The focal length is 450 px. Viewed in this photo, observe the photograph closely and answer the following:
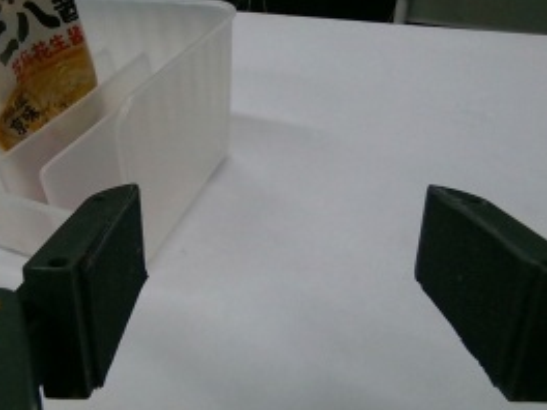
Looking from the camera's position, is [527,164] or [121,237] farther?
[527,164]

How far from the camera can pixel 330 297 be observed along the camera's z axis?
0.207 m

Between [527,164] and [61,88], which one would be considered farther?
[527,164]

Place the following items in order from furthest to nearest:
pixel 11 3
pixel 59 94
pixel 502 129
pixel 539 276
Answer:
1. pixel 502 129
2. pixel 59 94
3. pixel 11 3
4. pixel 539 276

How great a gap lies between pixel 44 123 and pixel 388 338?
0.607 feet

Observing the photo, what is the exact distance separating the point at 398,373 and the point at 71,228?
0.145 m

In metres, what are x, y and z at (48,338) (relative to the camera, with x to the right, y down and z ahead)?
(-0.035, 0.021, 0.068)

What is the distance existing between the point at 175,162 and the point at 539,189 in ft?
0.659

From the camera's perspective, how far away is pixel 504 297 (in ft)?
0.256

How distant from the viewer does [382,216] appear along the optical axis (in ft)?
0.807

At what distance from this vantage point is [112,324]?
80 millimetres

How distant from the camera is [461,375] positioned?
17.8 centimetres

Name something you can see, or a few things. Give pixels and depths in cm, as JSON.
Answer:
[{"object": "tub", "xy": [187, 83], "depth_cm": 20.1}, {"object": "packet", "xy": [25, 44], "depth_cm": 19.0}]

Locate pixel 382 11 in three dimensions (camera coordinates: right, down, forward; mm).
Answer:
(375, -676, 1585)

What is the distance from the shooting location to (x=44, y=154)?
8.13 inches

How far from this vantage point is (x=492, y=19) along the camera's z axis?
147.1 centimetres

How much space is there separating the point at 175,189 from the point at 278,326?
84mm

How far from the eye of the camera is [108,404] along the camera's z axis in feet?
0.556
